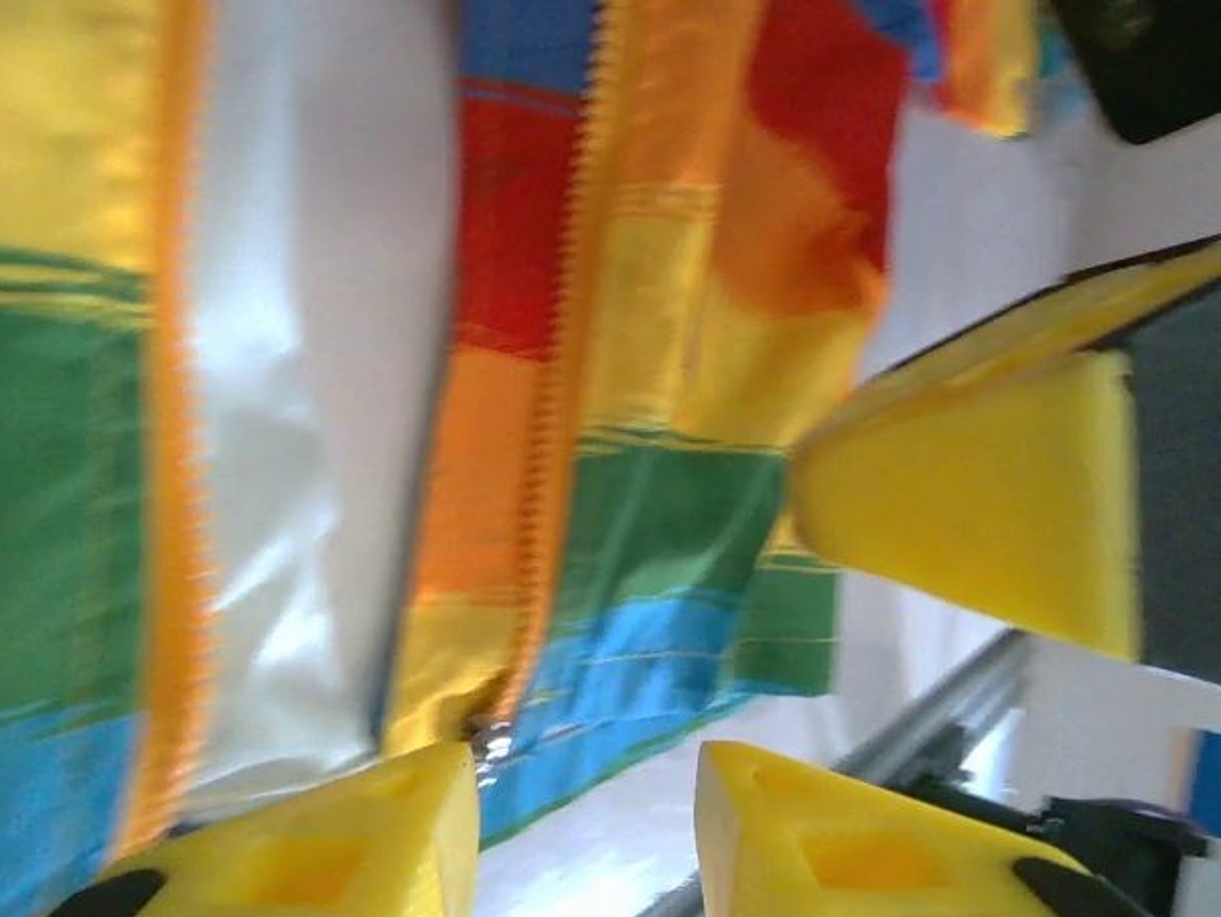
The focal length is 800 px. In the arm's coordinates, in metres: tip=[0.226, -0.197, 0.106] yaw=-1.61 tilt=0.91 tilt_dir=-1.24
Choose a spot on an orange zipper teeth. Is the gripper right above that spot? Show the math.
Orange zipper teeth: at (556, 416)
Where the gripper would land: (226, 628)
Offset right in the picture ≈ 0.076 m
Offset up in the picture ≈ 0.035 m
Picture right, in the arm's axes = (cos(yaw), sin(yaw)) = (cos(-1.61), sin(-1.61)) = (-0.039, -0.999)
Picture up, in the arm's axes = (-sin(yaw), cos(yaw)) = (0.999, -0.039)
Move = offset right × picture right + offset up × picture up = 0.076 × (-0.039, -0.999) + 0.035 × (0.999, -0.039) = (0.032, -0.077) m
Goal = tip + move = (0.226, -0.197) + (0.032, -0.077) = (0.258, -0.274) m
Length of the move = √(0.032² + (-0.077)²) = 0.083 m
Lined up (within 0.02 m)? 0.083 ≥ 0.02, so no
